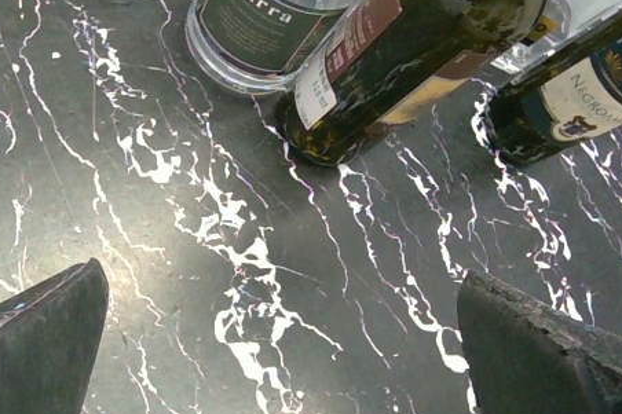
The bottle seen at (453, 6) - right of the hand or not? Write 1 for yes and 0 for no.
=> 1
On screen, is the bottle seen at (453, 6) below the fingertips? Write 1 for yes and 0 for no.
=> 0
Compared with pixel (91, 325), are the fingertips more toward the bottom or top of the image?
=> top
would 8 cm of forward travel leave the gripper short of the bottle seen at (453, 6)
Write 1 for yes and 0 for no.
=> 1
